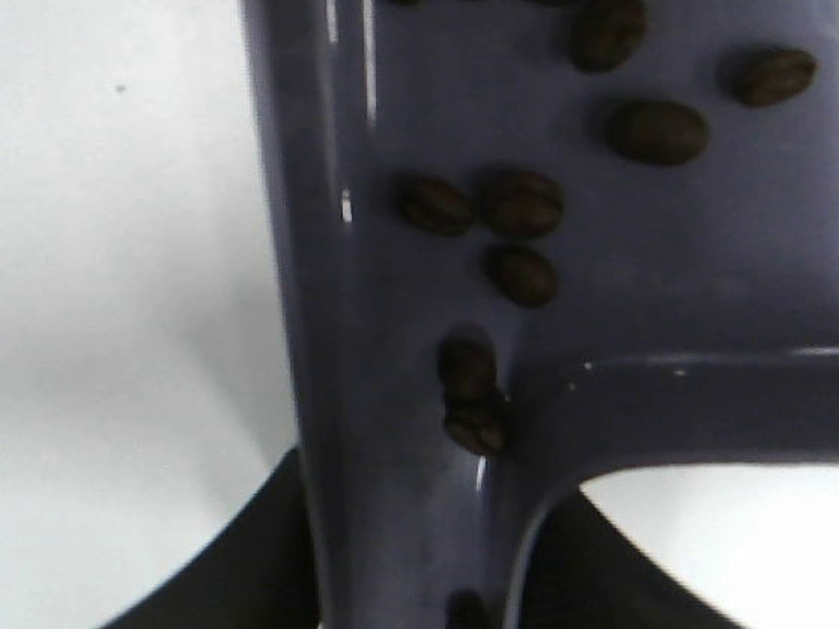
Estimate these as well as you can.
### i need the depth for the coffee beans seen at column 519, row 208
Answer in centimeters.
9.5 cm

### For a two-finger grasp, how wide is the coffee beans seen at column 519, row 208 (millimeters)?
11 mm

